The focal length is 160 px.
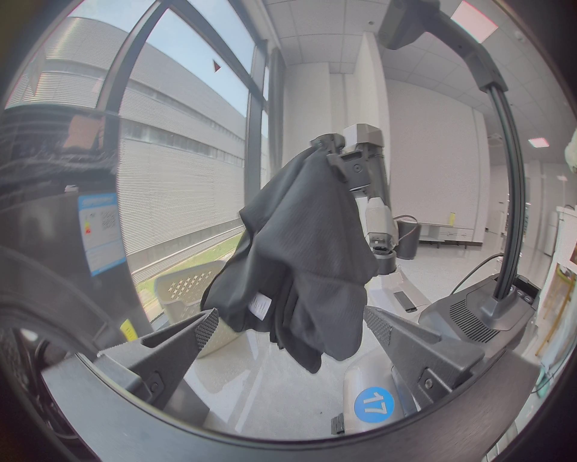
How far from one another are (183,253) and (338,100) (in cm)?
261.0

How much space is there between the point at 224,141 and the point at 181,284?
124.2cm

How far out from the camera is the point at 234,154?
4.798ft

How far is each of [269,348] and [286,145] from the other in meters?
2.36

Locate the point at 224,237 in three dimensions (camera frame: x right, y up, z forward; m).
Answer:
(-0.603, -0.062, 1.421)

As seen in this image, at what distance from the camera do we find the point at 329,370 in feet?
1.71

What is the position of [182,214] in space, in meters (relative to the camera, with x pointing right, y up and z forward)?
(-0.689, 0.103, 0.902)

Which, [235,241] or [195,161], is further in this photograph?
[235,241]

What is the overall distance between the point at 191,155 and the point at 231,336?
3.721 feet

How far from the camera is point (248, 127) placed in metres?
1.58

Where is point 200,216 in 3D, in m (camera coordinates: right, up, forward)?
(-0.655, 0.109, 1.079)

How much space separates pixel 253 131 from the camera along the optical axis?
1648mm

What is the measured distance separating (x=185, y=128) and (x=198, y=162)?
0.26 metres

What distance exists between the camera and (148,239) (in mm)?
654

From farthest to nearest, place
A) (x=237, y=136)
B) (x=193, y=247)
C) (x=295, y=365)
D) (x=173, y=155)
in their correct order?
(x=237, y=136) > (x=193, y=247) > (x=173, y=155) > (x=295, y=365)

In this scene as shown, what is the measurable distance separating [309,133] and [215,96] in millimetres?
1396

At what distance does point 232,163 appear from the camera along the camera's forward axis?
144.0 centimetres

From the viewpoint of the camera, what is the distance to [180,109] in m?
0.71

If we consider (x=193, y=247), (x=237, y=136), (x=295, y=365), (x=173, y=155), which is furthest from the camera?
(x=237, y=136)

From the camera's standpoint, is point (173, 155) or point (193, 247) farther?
point (193, 247)

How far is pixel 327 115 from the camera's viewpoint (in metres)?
1.89

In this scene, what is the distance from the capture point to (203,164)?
1.04 m

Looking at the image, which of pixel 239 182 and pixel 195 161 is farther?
pixel 239 182
